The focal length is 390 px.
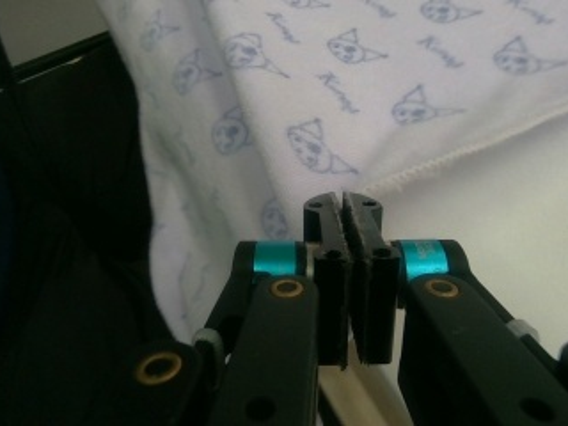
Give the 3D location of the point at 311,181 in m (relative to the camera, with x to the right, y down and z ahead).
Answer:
(0.009, -0.010, 0.129)

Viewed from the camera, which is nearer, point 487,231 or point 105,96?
point 487,231

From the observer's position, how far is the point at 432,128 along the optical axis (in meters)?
0.149

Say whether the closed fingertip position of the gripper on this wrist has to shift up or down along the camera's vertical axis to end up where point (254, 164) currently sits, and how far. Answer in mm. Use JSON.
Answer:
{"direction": "up", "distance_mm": 26}

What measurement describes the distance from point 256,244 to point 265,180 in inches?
2.54

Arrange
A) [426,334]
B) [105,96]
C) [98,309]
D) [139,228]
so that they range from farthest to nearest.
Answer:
1. [105,96]
2. [139,228]
3. [98,309]
4. [426,334]

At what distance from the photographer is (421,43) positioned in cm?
17.4

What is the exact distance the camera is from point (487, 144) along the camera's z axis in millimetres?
144

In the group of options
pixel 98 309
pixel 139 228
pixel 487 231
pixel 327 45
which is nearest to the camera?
pixel 487 231

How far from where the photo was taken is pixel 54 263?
0.877 ft

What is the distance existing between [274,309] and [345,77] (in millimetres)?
131

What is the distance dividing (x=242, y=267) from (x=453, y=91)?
0.418 ft

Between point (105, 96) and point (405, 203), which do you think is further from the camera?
point (105, 96)

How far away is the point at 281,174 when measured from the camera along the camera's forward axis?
0.132 metres

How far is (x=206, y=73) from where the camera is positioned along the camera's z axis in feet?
0.605

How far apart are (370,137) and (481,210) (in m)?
0.048

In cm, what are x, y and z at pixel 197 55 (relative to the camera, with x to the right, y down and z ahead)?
(-4.2, -7.7, 19.1)

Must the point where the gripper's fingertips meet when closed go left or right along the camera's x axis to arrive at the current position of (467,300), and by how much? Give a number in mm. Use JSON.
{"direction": "right", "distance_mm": 17}

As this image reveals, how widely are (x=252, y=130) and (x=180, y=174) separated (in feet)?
0.159

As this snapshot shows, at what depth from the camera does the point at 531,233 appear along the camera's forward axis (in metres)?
0.122

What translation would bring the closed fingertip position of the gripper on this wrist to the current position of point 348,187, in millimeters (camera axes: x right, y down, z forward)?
(8, -15, 17)

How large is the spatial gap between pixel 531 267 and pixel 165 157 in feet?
0.516

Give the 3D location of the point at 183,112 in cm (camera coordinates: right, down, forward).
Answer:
(-4.7, -4.7, 18.3)

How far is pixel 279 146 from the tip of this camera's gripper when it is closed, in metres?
0.044

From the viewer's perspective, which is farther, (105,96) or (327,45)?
(105,96)

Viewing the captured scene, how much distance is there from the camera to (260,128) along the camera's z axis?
0.148 m

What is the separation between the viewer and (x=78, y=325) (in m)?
0.244
